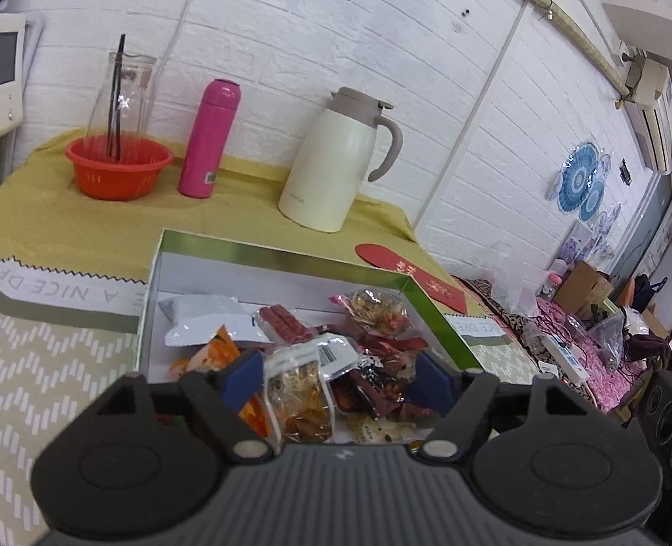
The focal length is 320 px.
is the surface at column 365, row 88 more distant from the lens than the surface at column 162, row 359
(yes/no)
yes
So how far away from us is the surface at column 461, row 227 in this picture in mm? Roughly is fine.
870
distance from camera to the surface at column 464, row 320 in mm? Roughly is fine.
495
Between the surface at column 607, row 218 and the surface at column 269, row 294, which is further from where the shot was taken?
surface at column 607, row 218
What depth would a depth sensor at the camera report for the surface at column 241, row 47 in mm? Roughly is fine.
441
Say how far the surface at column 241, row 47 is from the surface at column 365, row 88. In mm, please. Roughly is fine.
254
